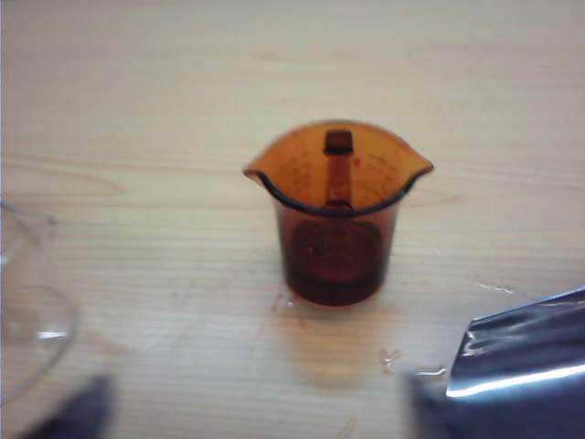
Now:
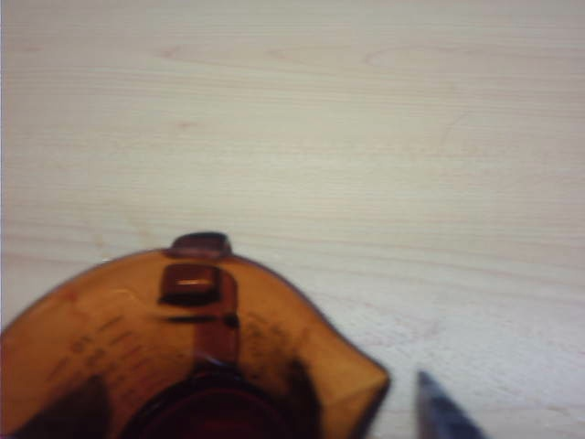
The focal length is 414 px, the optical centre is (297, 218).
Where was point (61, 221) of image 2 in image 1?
[219, 152]
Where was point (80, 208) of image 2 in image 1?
[228, 146]
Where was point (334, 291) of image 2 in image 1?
hidden
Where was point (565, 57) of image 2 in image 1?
[555, 50]
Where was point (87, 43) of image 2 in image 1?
[201, 51]
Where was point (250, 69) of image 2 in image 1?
[322, 65]
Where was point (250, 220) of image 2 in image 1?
hidden
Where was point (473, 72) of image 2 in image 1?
[484, 62]
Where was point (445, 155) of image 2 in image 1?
[464, 113]
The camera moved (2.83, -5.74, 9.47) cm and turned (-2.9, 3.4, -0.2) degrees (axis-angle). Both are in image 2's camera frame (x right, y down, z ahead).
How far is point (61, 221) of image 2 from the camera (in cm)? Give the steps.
In image 1: (219, 152)
Lens distortion: small
With the camera's turn undone = (219, 152) rotated by (2.9, -3.4, 0.2) degrees = (193, 129)
Shift in x = 193 − 61 = 132 px
Pixels from centre = 193 − 297 = -104 px
Depth = (focal length × move right − pixels from centre × move ahead) ÷ shift = (414 × 2.83 − (-104) × 9.47) ÷ 132 = (1171.62 − (-984.88)) ÷ 132 = 2156.5 ÷ 132 = 16.3 cm
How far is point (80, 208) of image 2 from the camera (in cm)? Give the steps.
In image 1: (228, 146)
Lens distortion: small
With the camera's turn undone = (228, 146) rotated by (2.9, -3.4, 0.2) degrees = (202, 123)
Shift in x = 202 − 80 = 122 px
Pixels from centre = 202 − 297 = -95 px
Depth = (focal length × move right − pixels from centre × move ahead) ÷ shift = (414 × 2.83 − (-95) × 9.47) ÷ 122 = (1171.62 − (-899.65)) ÷ 122 = 2071.27 ÷ 122 = 17.0 cm
